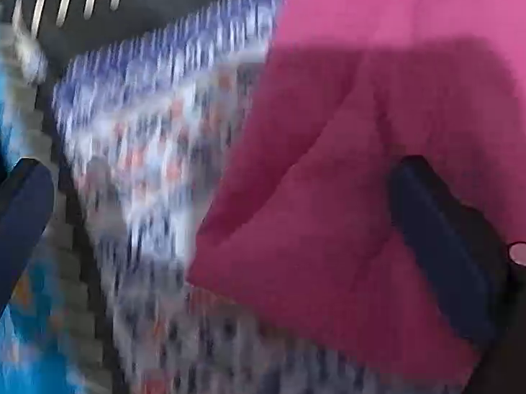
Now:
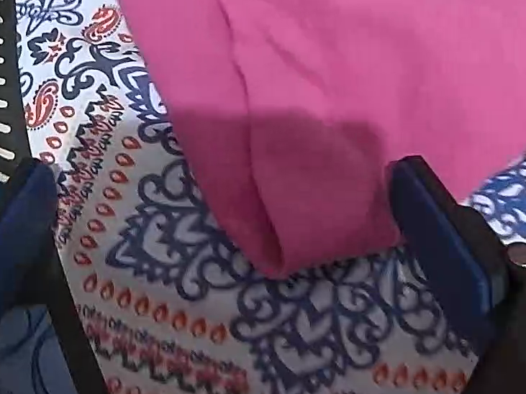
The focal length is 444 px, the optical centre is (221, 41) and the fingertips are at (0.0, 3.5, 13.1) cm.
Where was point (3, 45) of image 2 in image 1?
[90, 309]
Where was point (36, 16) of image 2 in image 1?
[123, 264]
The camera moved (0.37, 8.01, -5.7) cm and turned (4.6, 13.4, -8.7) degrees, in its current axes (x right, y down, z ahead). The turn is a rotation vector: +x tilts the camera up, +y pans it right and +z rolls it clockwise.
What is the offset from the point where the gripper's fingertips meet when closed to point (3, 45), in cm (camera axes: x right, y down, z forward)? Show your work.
Same point in image 1: (90, 309)
Lens distortion: too large to triangulate
Depth by eye ≈ 15.0 cm
Right of the camera ≈ -8.0 cm
Down from the camera ≈ 0.2 cm
From the fingertips = (right, down, depth) - fingertips = (-8.0, 0.2, 15.0) - (0.0, 3.5, 13.1) = (-8.0, -3.3, 1.9) cm
Is that point where the fingertips would close? no
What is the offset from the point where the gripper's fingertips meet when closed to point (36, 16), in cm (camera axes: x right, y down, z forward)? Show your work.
Same point in image 1: (123, 264)
Lens distortion: too large to triangulate
Depth by eye ≈ 15.9 cm
Right of the camera ≈ -7.1 cm
Down from the camera ≈ -1.0 cm
From the fingertips = (right, down, depth) - fingertips = (-7.1, -1.0, 15.9) - (0.0, 3.5, 13.1) = (-7.1, -4.5, 2.8) cm
Is that point where the fingertips would close? no
